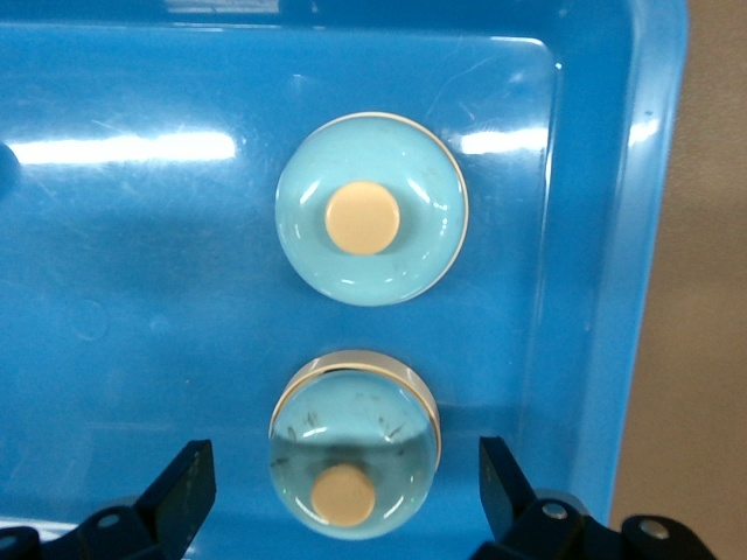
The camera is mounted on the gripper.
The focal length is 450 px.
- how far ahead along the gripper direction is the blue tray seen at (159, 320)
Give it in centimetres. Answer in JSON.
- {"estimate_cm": 1.7}
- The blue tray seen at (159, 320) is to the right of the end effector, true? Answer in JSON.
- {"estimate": false}
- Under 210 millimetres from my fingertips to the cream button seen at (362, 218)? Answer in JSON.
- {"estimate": true}
